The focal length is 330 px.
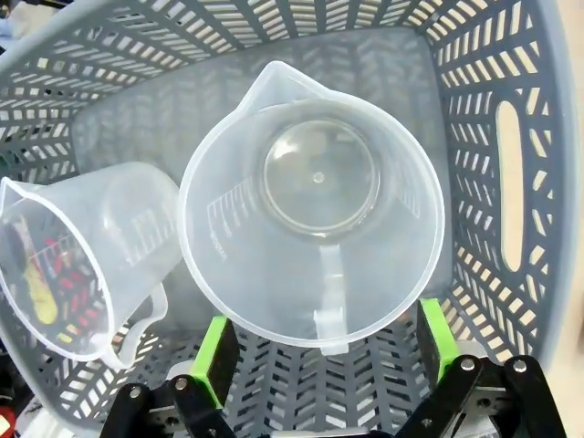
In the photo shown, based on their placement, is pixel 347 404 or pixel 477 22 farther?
pixel 347 404

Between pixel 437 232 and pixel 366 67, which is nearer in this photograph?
pixel 437 232

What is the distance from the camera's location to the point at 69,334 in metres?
0.155

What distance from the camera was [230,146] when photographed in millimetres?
131

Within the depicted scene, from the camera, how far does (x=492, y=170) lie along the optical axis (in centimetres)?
15.0

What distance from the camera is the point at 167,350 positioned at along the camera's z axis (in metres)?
0.242

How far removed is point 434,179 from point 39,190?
0.167 meters

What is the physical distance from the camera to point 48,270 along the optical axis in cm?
17.0

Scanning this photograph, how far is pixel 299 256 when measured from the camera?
198 millimetres

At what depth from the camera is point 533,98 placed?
10.0 centimetres

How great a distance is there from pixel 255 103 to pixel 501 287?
15.7 cm

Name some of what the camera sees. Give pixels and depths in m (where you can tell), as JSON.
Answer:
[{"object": "measuring beaker", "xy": [315, 195]}, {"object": "grey basket", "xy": [511, 182], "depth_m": 0.137}]

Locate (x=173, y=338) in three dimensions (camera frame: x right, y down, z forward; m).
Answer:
(-0.102, 0.097, 0.257)

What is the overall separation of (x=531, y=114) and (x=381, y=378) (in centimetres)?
16.2

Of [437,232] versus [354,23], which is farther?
[354,23]

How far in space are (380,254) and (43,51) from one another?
0.191 metres

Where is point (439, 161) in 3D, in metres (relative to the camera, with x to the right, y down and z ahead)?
(0.099, -0.043, 0.209)

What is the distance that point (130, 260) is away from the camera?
151 millimetres
